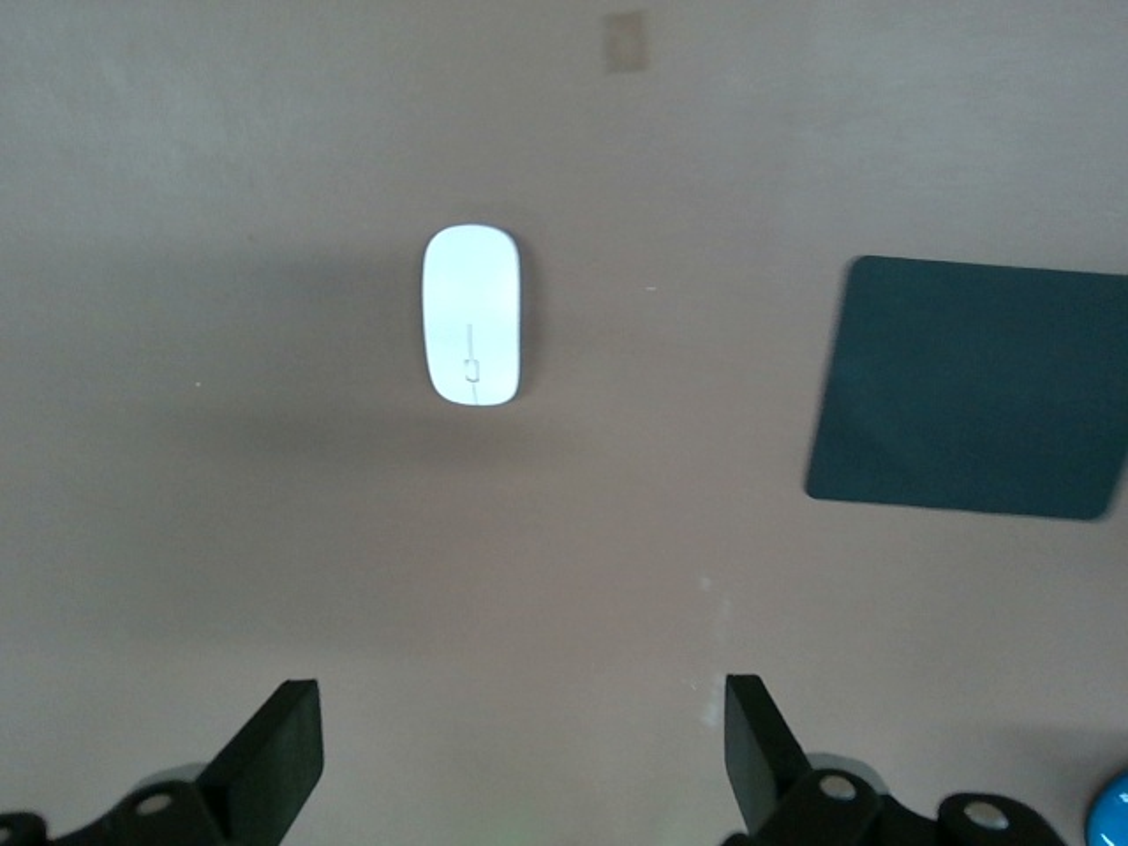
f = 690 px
- Jaw opening for the white mouse in inches? Roughly is fine.
- 2 in
- Work out how long the white mouse is. Give it in inches. Roughly is fine.
- 4 in
- Where along the depth axis is the white mouse, counting from the camera in inches? Roughly is fine.
- 16 in
